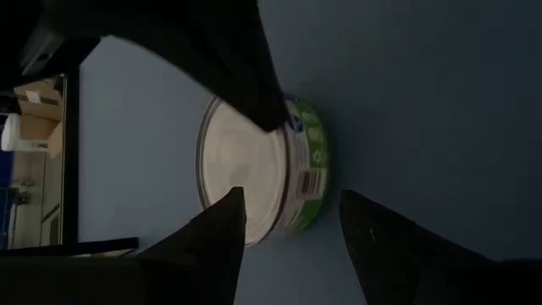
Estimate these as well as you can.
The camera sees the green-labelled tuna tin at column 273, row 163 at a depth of 5.2 in.
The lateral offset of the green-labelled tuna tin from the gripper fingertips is 0.4 in left.
